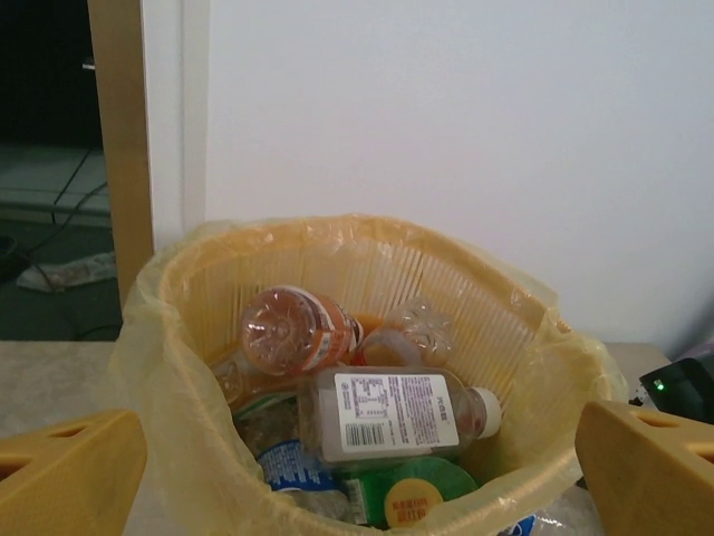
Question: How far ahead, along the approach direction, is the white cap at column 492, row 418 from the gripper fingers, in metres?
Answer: Roughly 0.183 m

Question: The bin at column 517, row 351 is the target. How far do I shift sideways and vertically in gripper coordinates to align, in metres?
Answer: 0.122 m to the right and 0.131 m down

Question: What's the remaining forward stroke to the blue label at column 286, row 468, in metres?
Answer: Roughly 0.140 m

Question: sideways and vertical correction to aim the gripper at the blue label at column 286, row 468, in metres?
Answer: 0.048 m to the left and 0.188 m down

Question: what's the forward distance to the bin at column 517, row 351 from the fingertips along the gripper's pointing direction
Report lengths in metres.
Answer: Roughly 0.198 m

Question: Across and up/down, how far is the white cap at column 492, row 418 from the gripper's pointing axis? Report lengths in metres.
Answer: 0.107 m to the right and 0.183 m down

